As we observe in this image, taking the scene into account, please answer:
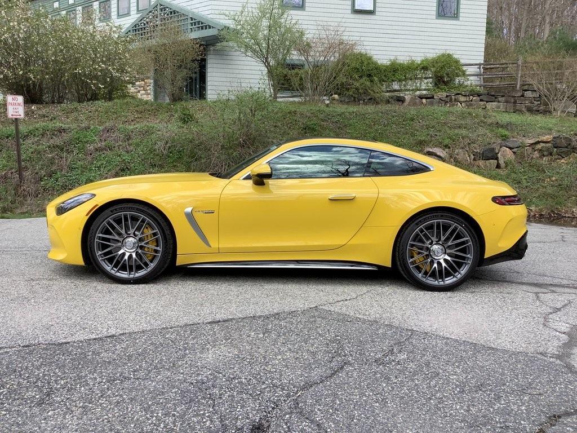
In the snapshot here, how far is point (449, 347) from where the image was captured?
3.21m

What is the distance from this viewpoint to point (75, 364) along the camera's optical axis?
113 inches

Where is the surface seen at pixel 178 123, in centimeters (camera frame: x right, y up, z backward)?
(-287, 241, -1240)

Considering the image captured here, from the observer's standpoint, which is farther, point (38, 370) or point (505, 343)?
point (505, 343)

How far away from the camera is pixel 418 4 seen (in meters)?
19.0

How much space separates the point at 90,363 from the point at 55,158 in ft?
30.7

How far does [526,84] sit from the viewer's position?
16172 millimetres

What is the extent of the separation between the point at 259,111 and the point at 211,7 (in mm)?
8478

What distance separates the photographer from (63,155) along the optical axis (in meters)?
11.0

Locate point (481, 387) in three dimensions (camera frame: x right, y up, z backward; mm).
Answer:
(1102, -974, -2719)

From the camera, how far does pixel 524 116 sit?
1394cm

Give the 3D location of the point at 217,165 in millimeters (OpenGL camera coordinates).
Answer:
(-1594, 1149, -10727)

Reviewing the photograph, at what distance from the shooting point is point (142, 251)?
4453mm

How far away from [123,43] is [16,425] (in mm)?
15075

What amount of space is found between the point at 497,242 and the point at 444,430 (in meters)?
2.58

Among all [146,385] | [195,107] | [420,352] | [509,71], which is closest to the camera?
[146,385]

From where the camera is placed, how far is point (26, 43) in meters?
13.5

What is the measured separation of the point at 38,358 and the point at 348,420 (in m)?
1.94

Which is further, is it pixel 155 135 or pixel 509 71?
pixel 509 71

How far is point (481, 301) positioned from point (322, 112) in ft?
31.1

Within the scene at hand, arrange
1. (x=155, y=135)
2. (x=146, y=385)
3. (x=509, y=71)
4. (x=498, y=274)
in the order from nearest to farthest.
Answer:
(x=146, y=385) → (x=498, y=274) → (x=155, y=135) → (x=509, y=71)

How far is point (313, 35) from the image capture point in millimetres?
17469

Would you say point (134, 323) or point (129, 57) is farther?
point (129, 57)
